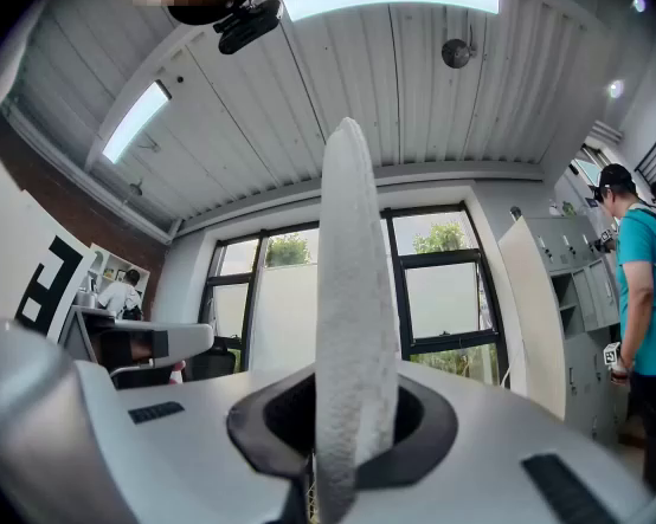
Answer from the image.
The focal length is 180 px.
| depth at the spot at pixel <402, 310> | 1.46 meters |
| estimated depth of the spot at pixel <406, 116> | 1.24 meters |
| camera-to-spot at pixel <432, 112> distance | 1.15 meters |
